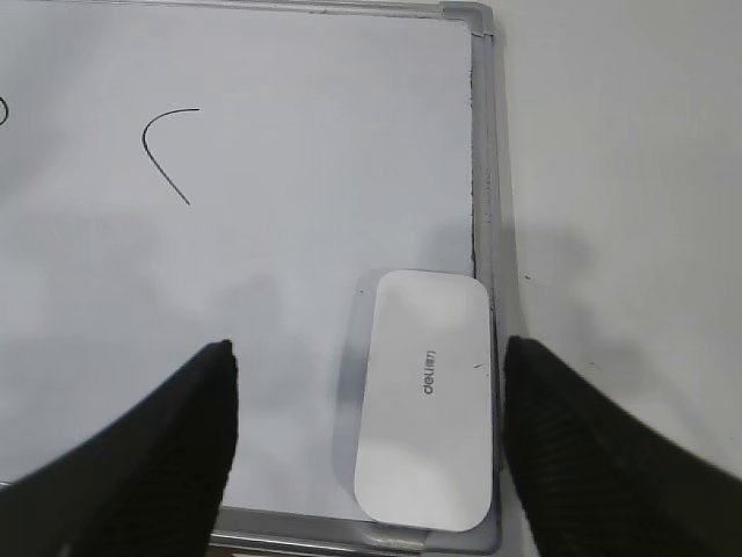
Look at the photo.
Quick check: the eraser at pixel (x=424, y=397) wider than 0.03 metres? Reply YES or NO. YES
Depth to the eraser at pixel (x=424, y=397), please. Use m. about 0.268 metres
